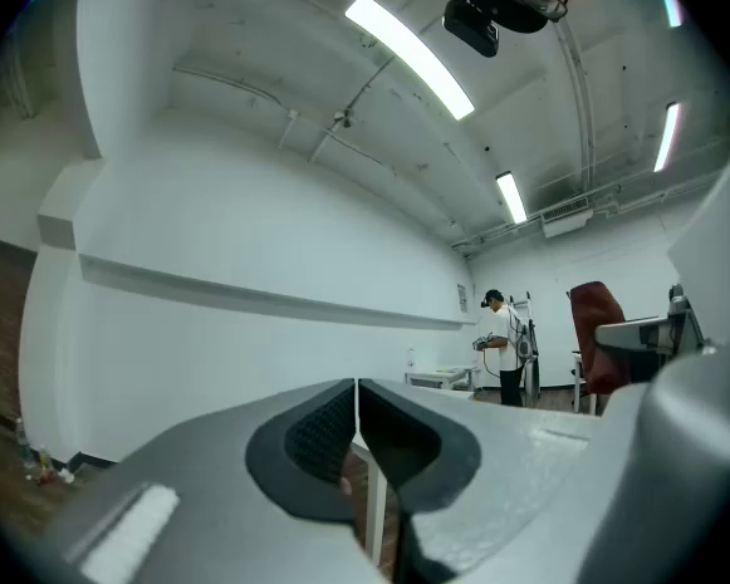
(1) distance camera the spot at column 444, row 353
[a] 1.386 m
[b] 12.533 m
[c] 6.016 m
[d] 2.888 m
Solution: [d]
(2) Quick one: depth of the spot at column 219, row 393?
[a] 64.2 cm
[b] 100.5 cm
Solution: [b]
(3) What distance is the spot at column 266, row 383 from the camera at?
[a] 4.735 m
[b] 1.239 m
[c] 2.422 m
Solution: [b]
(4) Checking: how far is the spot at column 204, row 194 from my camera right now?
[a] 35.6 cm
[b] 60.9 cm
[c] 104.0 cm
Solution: [c]
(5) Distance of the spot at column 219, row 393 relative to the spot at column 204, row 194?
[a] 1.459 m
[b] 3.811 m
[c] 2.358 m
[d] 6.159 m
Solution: [a]
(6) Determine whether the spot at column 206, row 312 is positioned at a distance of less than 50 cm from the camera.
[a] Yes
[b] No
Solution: [b]
